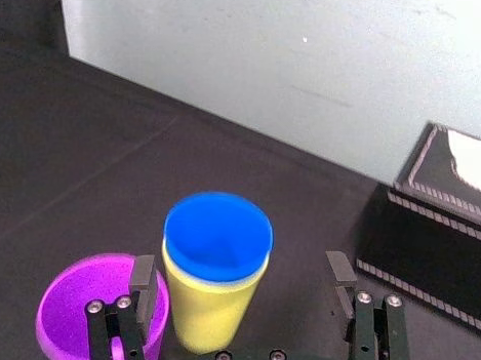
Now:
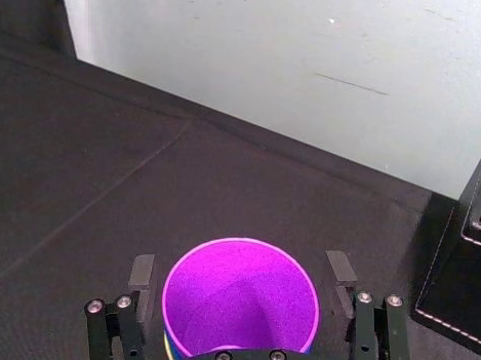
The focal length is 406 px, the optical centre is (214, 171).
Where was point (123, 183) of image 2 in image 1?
[119, 162]
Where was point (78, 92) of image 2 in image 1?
[78, 87]
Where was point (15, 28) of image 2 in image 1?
[14, 29]
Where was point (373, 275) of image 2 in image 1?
[326, 241]
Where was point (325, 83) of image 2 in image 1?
[298, 95]
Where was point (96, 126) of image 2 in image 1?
[95, 116]
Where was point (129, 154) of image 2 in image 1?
[124, 140]
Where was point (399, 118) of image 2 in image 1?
[360, 128]
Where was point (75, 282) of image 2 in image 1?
[79, 235]
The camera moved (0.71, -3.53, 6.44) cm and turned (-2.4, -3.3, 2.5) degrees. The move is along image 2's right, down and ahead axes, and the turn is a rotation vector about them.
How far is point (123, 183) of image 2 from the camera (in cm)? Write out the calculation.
Match in image 1: (119, 162)
Lens distortion: small
Corrected for the turn = (119, 162) rotated by (2.4, 3.3, -2.5) degrees = (143, 149)
Parallax in y = 149 - 183 = -34 px
Pixels from centre = 149 - 171 = -22 px
Depth = (focal length · move down - pixels from centre · move ahead) / parallax = (406 · (-3.53) - (-22) · 6.44) / (-34) = (-1433.18 - (-141.68)) / (-34) = -1291.5 / (-34) = 38.0 cm
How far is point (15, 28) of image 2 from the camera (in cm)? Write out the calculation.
Match in image 1: (14, 29)
Lens distortion: small
Corrected for the turn = (14, 29) rotated by (2.4, 3.3, -2.5) degrees = (33, 22)
Parallax in x = 33 - 15 = 18 px
Pixels from centre = 33 - 214 = -181 px
Depth = (focal length · move right - pixels from centre · move ahead) / parallax = (406 · 0.71 - (-181) · 6.44) / 18 = (288.26 - (-1165.64)) / 18 = 1453.9 / 18 = 80.8 cm
